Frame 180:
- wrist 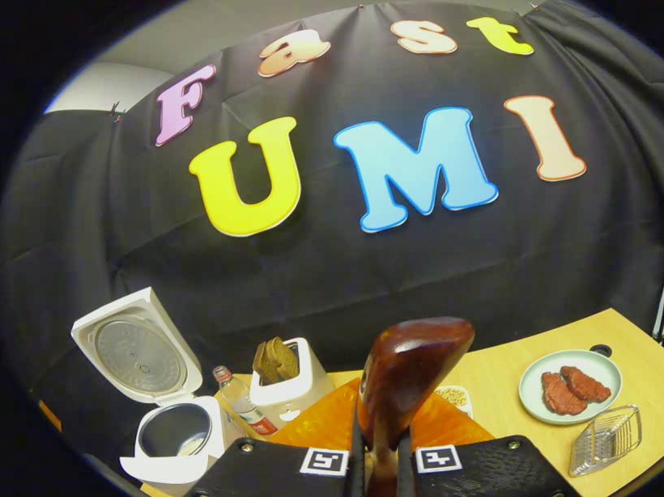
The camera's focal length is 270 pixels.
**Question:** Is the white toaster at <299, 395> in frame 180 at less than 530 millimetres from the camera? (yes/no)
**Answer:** yes

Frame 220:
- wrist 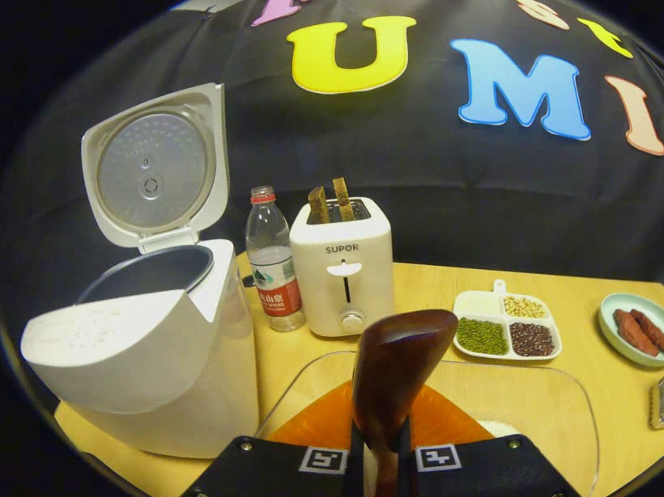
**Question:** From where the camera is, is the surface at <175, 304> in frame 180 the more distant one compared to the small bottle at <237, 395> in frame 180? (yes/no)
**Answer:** yes

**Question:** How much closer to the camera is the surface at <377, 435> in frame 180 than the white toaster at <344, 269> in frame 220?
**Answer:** 206 millimetres

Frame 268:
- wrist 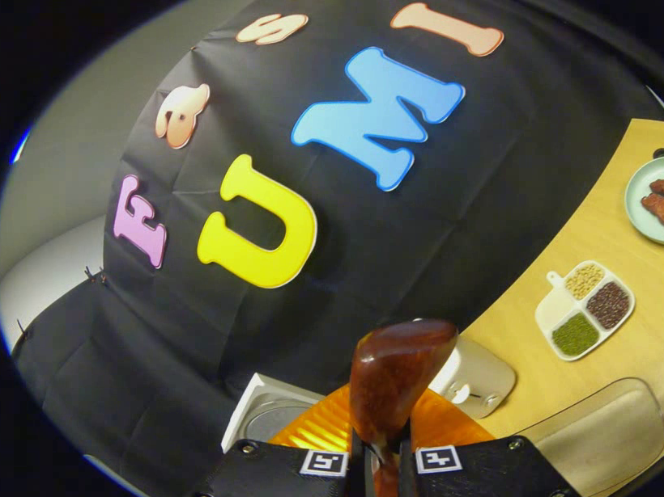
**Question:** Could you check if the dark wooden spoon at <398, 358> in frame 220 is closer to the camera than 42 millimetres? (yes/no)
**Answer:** no

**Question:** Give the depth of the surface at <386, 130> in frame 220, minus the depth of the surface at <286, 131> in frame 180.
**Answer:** -93 millimetres

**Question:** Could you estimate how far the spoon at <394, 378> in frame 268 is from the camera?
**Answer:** 64 millimetres

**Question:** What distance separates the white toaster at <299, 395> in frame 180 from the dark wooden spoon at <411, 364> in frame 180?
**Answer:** 356 millimetres

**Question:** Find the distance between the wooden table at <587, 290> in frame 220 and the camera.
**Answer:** 310 millimetres

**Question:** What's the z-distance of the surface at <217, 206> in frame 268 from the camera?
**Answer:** 636 millimetres

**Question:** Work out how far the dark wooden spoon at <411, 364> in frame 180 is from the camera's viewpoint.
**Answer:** 61 millimetres

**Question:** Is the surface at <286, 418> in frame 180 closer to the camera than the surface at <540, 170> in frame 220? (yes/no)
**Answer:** yes

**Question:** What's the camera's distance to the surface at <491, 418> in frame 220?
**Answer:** 163 millimetres

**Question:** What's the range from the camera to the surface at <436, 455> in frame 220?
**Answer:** 50 millimetres

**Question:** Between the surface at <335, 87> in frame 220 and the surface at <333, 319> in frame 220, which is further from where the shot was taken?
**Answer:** the surface at <335, 87> in frame 220

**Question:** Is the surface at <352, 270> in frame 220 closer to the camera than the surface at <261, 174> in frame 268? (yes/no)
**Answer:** yes

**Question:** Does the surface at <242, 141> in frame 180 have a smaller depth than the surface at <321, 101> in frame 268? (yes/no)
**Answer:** no

